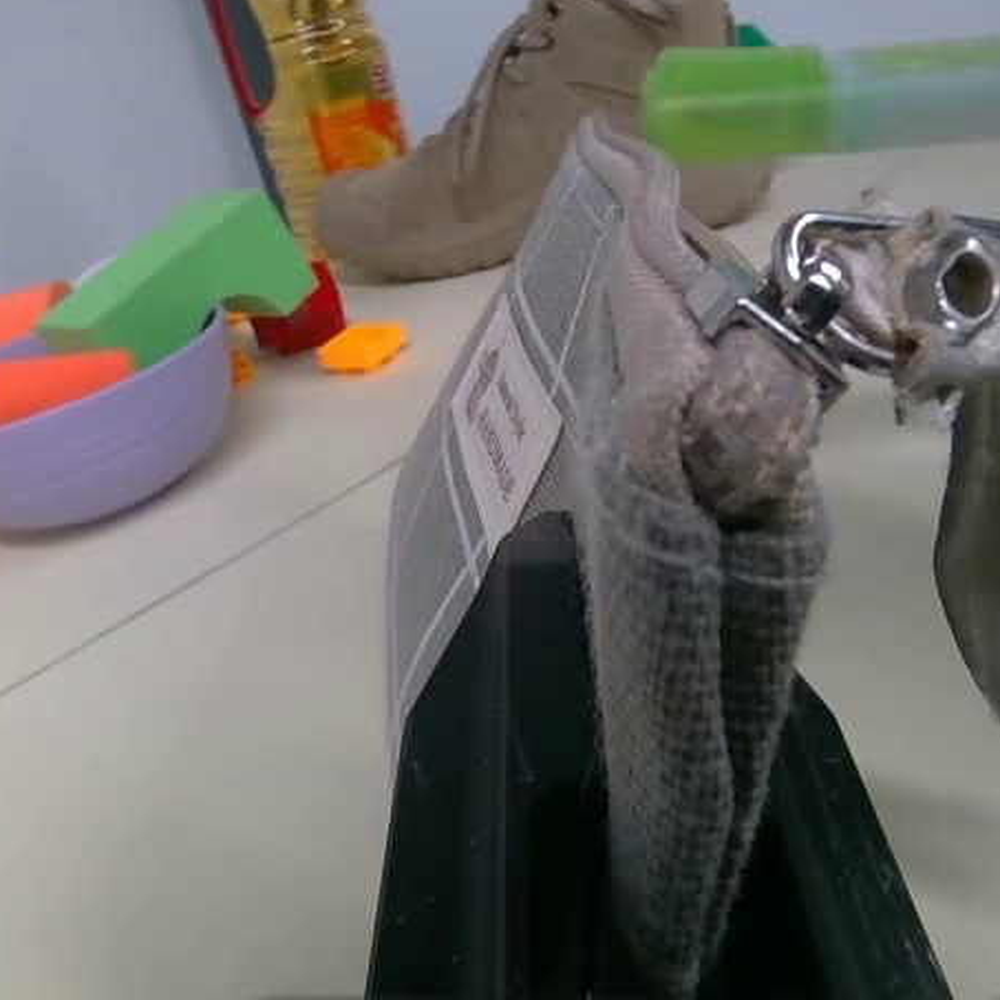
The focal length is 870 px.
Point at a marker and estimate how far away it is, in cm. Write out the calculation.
Position in the image: (718, 104)
Edges: (920, 45), (926, 144)
Size in pixels = √((926 - 920)² + (144 - 45)²) = 99 px
Actual size ≈ 2.0 cm
Distance from the camera = focal length · actual size / size in pixels = 870 · 2.0 / 99 = 17.6 cm
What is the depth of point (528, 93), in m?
0.456
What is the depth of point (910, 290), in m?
0.060
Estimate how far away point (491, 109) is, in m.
0.464
